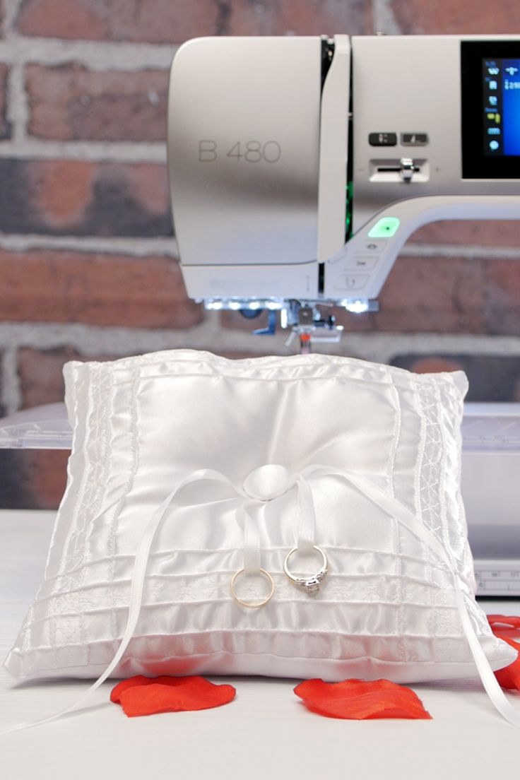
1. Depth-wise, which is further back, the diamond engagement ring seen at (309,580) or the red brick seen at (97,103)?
The red brick
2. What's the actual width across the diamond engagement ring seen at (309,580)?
2.0 centimeters
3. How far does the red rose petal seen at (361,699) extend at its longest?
5.8 centimeters
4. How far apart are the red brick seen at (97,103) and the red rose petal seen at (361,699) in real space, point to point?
66.5 centimeters
